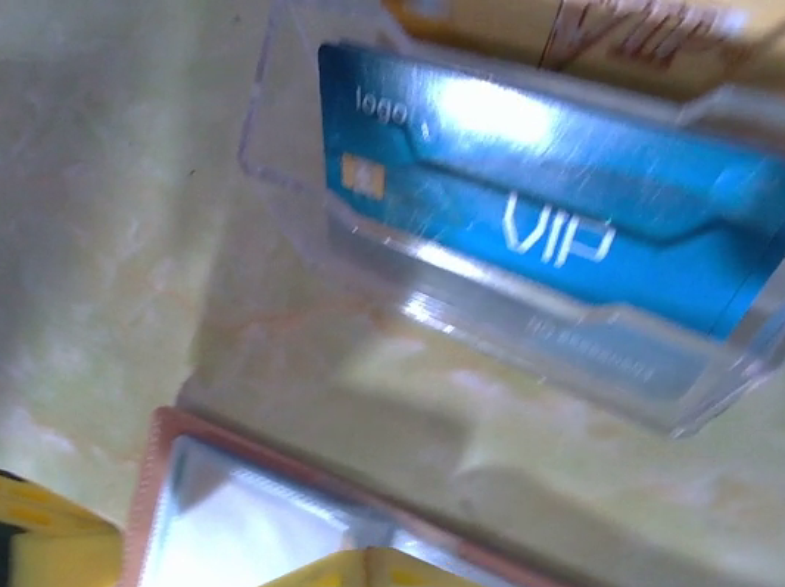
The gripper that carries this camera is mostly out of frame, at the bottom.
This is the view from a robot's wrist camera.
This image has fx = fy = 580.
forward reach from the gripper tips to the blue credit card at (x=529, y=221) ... 4 centimeters
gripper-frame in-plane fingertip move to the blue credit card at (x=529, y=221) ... 3 centimeters right and 5 centimeters up
